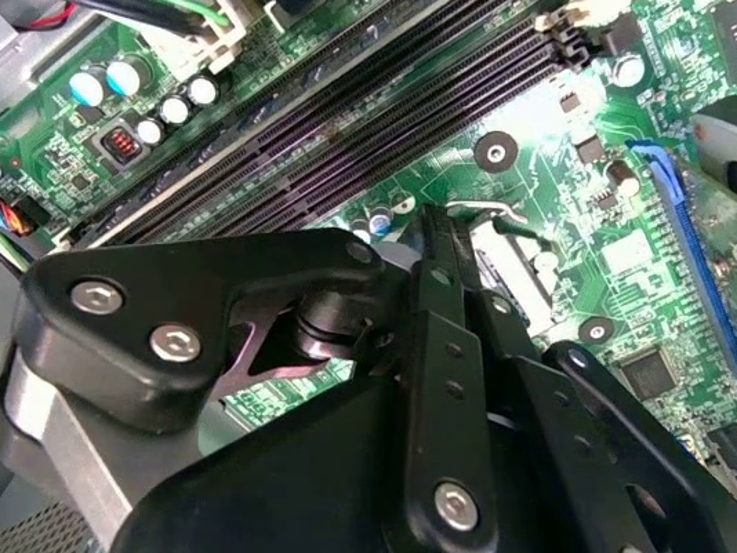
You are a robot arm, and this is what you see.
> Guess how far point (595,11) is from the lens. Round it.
~11 cm
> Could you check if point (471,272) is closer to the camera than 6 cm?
no
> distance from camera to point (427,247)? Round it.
~14 cm
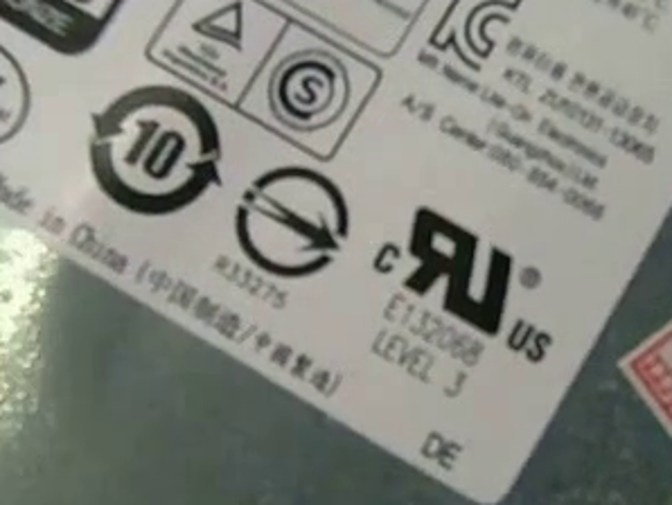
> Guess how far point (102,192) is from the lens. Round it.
~5 cm
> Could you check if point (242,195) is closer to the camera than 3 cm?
no
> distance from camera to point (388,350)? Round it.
~5 cm
